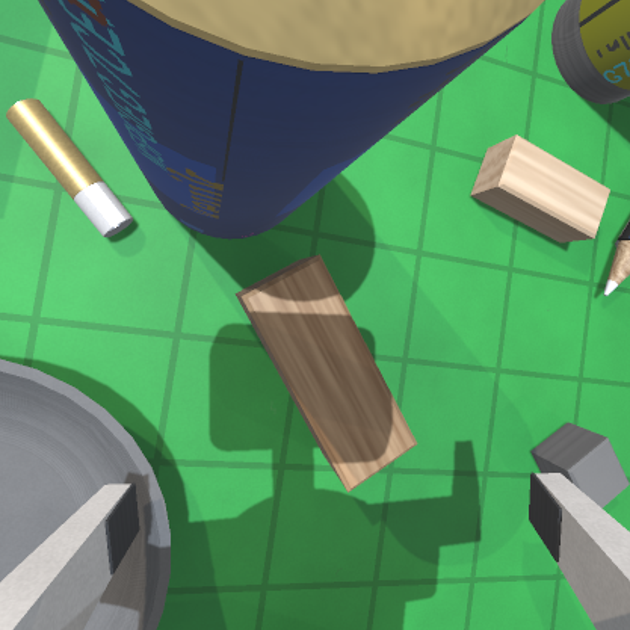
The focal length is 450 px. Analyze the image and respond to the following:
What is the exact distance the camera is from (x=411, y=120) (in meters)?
0.17

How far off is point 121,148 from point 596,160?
0.635 ft

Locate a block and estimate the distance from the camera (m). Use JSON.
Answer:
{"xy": [328, 369], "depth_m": 0.132}

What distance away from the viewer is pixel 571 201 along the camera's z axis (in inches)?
6.40

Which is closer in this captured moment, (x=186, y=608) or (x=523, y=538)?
(x=186, y=608)

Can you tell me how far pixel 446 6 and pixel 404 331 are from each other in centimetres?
14.9

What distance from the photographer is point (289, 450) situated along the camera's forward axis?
0.541ft

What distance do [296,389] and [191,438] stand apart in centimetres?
4.9

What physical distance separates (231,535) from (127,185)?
12.4 centimetres

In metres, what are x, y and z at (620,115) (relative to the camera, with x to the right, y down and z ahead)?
(0.138, -0.091, 0.189)

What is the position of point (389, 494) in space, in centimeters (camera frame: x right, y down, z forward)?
(2.8, 6.8, 17.5)

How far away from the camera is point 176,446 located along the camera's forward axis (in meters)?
0.16

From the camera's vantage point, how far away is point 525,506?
19.0cm

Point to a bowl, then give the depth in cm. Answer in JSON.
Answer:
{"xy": [14, 493], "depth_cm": 14.2}

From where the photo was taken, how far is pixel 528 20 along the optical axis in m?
0.17

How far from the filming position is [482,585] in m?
0.19

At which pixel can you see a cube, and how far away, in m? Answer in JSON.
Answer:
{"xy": [583, 463], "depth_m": 0.169}

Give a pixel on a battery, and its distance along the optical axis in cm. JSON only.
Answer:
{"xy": [68, 166], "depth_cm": 13.2}

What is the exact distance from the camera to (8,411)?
136 millimetres
